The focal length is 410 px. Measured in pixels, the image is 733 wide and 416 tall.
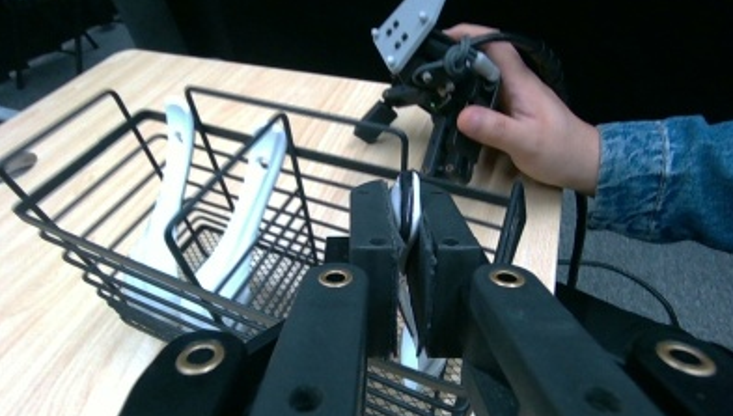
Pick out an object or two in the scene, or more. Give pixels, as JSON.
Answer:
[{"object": "wire basket", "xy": [81, 254]}]

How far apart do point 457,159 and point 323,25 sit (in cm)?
100.1

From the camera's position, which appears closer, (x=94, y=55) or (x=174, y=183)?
(x=174, y=183)

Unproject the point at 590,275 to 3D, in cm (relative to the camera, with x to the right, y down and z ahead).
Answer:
(57.4, 17.3, 103.7)

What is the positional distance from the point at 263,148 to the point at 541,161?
0.199m

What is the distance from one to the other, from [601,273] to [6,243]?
1.151 m

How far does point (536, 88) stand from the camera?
0.945 ft

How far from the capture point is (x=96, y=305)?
287mm

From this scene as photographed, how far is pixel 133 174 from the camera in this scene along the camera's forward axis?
0.385 meters

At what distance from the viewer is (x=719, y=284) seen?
3.218 feet

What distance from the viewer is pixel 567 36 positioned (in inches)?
32.90

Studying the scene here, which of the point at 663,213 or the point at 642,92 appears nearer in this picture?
the point at 663,213

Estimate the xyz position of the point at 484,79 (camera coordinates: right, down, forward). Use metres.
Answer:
(0.082, -0.090, 0.283)

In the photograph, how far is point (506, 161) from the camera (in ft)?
1.208

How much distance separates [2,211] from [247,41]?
1132mm

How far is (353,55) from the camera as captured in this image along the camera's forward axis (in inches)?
45.76

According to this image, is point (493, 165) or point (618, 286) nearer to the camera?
point (493, 165)

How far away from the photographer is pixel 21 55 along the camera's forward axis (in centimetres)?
191.4
